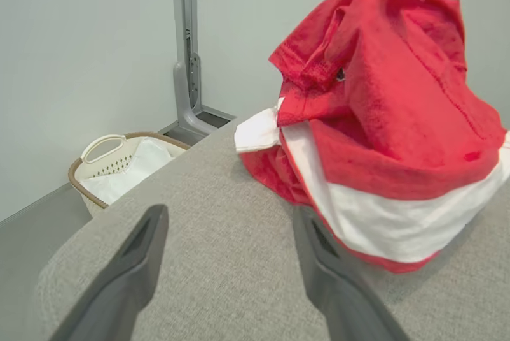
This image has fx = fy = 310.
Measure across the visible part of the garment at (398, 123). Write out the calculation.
Real size ≈ 17.2 cm
Edge pixels: (296, 28), (484, 204)
Size in the image = √((484 - 296)² + (204 - 28)²) = 258 px
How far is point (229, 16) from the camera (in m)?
0.782
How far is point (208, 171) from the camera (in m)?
0.287
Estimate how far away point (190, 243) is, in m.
0.229
